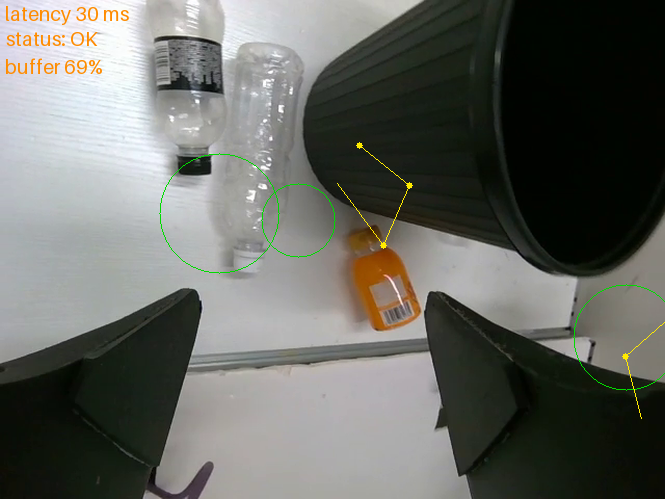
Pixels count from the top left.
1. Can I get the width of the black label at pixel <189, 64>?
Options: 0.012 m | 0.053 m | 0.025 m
0.053 m
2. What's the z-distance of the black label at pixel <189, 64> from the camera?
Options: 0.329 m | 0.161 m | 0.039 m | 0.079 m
0.329 m
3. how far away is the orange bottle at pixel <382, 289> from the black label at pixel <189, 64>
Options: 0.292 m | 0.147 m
0.292 m
